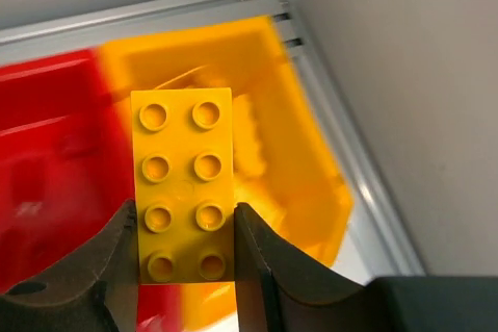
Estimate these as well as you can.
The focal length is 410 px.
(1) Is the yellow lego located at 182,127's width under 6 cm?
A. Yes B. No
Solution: A.
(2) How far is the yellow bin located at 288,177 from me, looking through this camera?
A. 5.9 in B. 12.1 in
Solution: B.
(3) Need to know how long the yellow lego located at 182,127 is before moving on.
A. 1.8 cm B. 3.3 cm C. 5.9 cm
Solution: C.
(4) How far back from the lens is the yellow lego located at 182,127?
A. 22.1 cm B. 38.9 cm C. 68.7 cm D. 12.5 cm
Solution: D.
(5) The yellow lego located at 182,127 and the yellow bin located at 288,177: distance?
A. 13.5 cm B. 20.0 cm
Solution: B.
